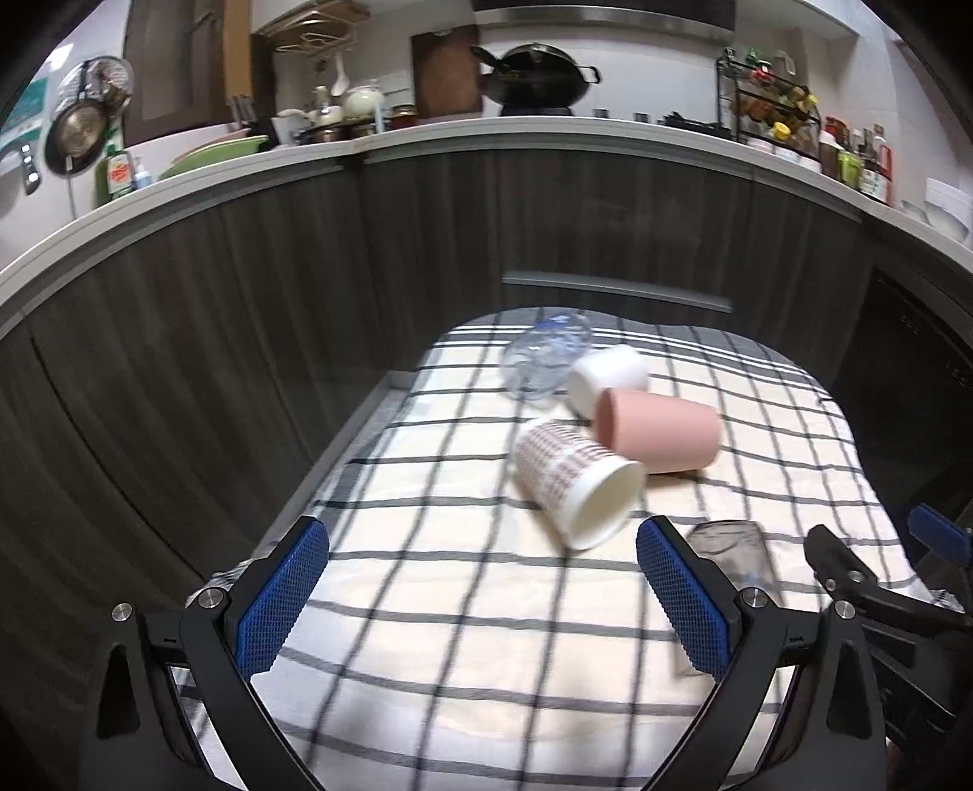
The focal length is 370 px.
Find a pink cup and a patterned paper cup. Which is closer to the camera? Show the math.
Pink cup: at (674, 435), depth ≈ 27.0 cm
Patterned paper cup: at (585, 487), depth ≈ 22.4 cm
Compare the depths: 22.4 < 27.0
Closer to the camera: patterned paper cup
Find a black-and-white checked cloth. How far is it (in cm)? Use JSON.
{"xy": [454, 652], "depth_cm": 20.0}
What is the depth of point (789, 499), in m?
0.261
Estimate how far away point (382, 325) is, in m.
1.090
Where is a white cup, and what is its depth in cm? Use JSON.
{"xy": [619, 366], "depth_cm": 33.5}
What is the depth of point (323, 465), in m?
0.916
